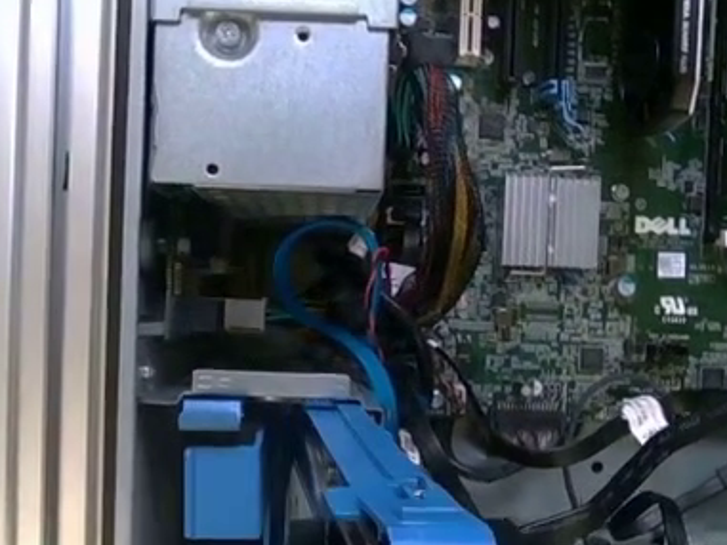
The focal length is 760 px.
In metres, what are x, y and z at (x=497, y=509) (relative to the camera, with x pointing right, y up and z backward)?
(0.063, -0.112, -0.352)

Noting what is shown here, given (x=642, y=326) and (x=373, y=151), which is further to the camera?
(x=642, y=326)

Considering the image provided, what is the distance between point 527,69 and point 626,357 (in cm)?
14.0

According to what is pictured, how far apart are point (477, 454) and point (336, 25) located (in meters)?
0.22

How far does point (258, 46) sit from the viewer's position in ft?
0.67

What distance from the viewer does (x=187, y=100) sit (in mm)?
202

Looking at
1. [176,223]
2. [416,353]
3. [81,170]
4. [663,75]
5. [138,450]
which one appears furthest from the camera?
[81,170]

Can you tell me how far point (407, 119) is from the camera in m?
0.32

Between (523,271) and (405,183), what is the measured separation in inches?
2.66

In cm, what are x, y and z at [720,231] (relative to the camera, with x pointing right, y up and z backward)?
(15.9, 1.8, -34.2)

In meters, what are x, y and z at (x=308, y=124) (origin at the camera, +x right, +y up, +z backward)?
(-0.015, 0.039, -0.204)

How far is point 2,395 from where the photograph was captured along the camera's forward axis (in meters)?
0.36

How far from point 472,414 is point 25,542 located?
22.8cm

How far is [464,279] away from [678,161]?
14.2 cm

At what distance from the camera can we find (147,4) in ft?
0.66

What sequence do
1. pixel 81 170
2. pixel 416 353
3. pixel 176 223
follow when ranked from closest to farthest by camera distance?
pixel 176 223
pixel 416 353
pixel 81 170

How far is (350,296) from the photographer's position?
285 millimetres

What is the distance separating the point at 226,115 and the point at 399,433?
121 millimetres

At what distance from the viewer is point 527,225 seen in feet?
1.13

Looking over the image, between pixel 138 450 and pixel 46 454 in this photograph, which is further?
pixel 46 454

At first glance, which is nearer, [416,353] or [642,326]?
[416,353]

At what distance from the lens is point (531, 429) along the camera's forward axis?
347 mm

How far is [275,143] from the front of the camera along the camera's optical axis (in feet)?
0.67
